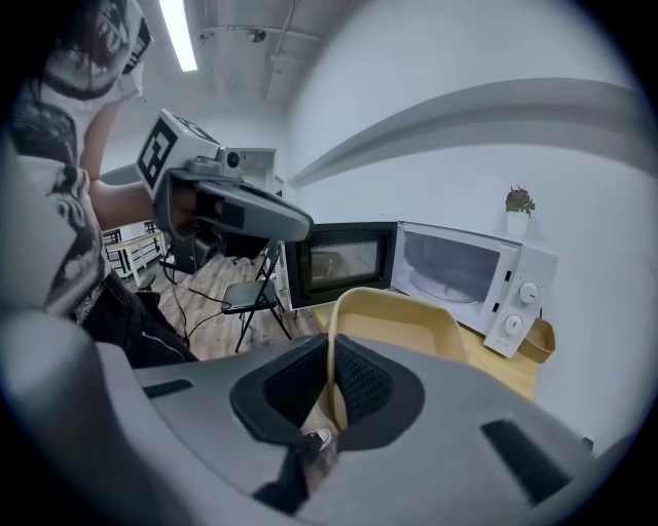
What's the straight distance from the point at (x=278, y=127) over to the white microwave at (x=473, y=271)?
3.57 m.
